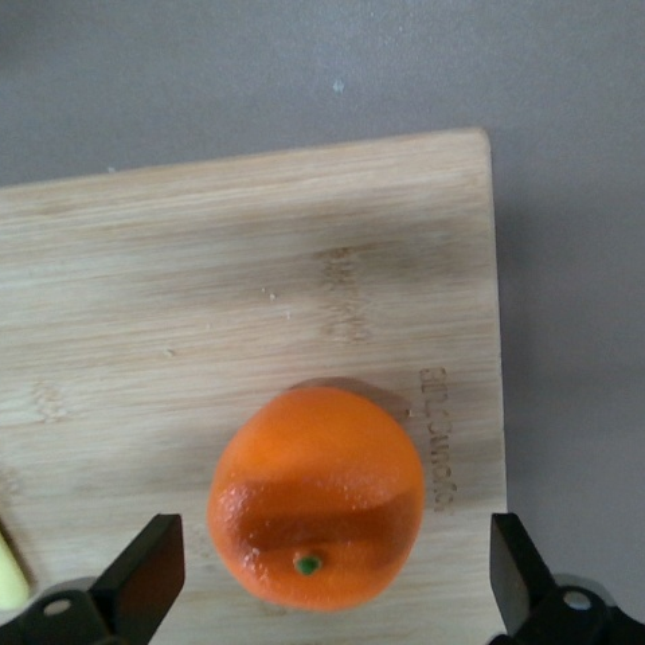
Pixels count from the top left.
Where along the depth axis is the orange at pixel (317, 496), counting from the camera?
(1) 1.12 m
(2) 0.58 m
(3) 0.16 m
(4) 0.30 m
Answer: (3) 0.16 m
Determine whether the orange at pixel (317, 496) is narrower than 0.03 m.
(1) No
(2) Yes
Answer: (1) No
